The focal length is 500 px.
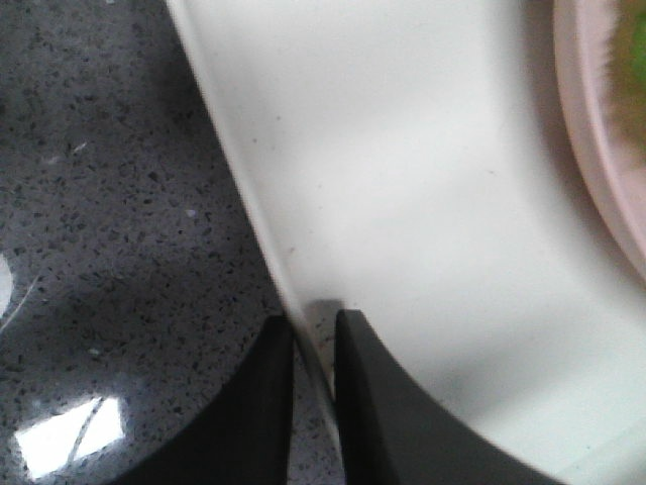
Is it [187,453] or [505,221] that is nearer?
[187,453]

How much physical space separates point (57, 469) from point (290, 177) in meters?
0.120

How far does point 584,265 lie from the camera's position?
0.155 meters

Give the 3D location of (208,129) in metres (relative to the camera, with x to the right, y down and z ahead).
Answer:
(-0.036, -0.032, 0.175)

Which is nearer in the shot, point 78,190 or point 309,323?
point 309,323

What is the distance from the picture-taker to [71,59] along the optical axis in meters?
0.168

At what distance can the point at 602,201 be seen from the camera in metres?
0.146

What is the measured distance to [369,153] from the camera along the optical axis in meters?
0.137

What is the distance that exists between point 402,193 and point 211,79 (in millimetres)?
59

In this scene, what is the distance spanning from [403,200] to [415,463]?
0.086 m

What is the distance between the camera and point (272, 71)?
5.04 inches

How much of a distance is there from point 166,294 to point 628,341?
151 mm

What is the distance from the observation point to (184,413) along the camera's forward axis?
0.168 metres

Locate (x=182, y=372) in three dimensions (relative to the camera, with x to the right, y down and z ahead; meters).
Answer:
(-0.044, 0.051, 0.169)

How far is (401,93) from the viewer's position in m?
0.138

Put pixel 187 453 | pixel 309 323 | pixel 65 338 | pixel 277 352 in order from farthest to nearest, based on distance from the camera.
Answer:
pixel 65 338 > pixel 309 323 > pixel 277 352 > pixel 187 453

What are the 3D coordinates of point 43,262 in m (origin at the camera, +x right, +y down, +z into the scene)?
(-0.086, 0.013, 0.162)

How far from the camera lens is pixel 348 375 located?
0.312 feet

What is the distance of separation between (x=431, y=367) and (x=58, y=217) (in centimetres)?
12.6

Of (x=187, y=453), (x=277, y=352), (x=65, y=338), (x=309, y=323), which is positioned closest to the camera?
(x=187, y=453)

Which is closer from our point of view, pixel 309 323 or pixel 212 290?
pixel 309 323

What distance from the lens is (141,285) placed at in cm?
16.8

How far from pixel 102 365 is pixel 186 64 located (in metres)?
0.105
